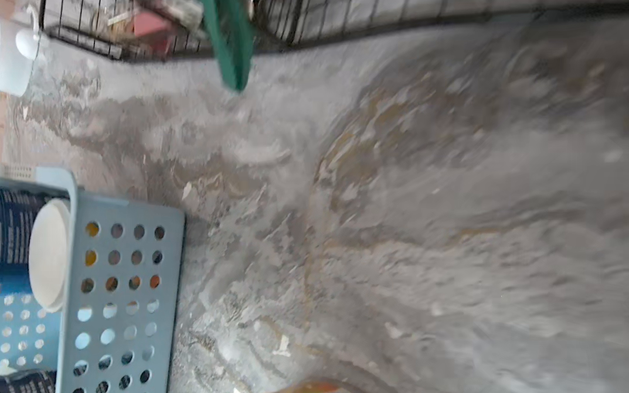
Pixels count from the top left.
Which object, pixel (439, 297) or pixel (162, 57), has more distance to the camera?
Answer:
Pixel (162, 57)
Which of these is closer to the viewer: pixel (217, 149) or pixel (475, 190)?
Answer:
Pixel (475, 190)
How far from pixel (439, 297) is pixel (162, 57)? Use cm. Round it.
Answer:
25 centimetres
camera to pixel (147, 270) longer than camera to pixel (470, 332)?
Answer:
Yes
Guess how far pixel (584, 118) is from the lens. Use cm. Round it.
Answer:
15 centimetres
